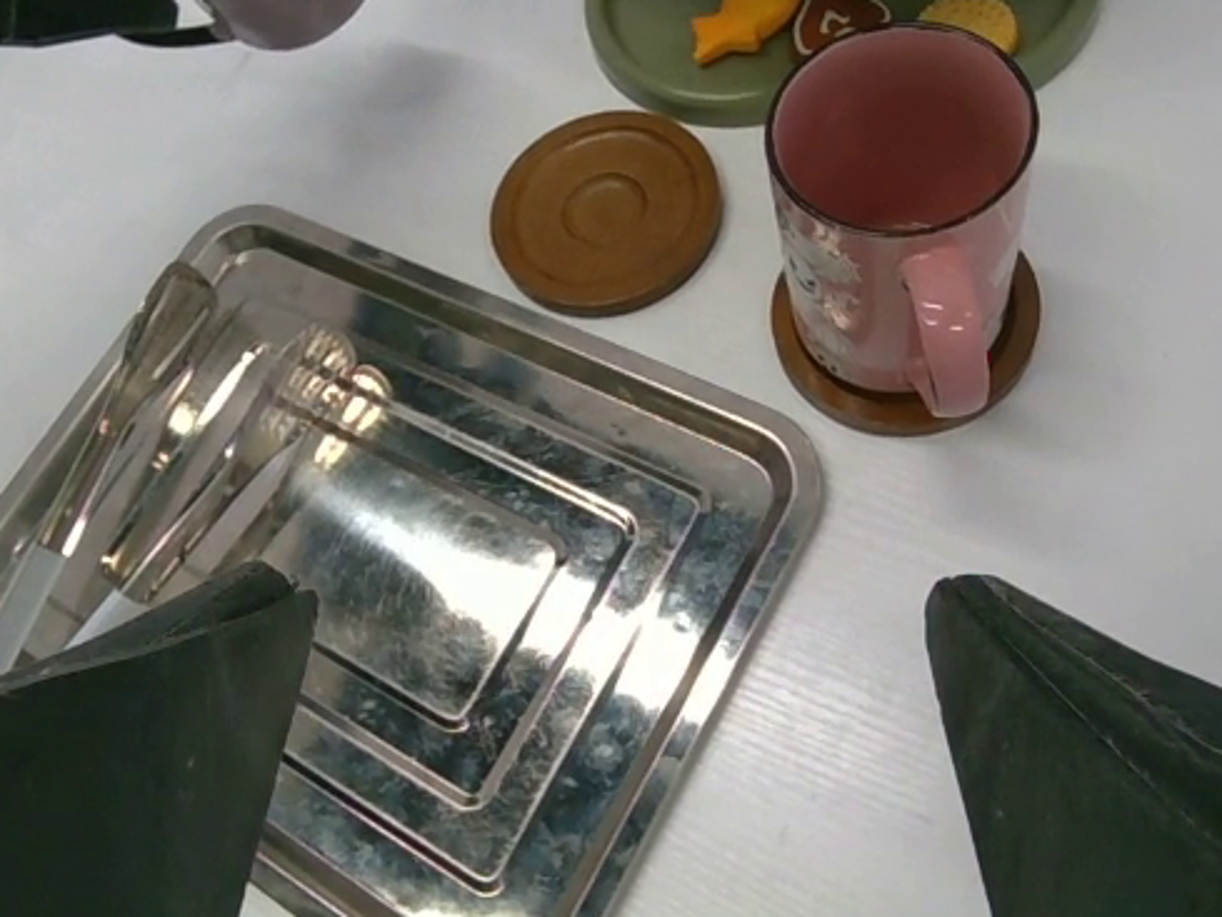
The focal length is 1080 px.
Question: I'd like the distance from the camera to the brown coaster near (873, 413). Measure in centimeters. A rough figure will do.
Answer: 43 centimeters.

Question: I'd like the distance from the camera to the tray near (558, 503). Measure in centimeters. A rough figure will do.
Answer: 45 centimeters.

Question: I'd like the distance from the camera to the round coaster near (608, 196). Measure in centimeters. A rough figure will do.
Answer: 51 centimeters.

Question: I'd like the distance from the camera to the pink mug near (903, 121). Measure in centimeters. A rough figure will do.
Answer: 37 centimeters.

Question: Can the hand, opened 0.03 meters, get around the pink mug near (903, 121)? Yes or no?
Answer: No.

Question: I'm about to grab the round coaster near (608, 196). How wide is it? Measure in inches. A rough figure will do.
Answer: 4 inches wide.

